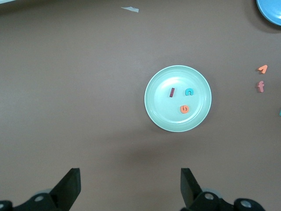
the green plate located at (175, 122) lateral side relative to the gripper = Right.
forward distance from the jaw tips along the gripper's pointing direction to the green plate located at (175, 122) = 35.6 centimetres.
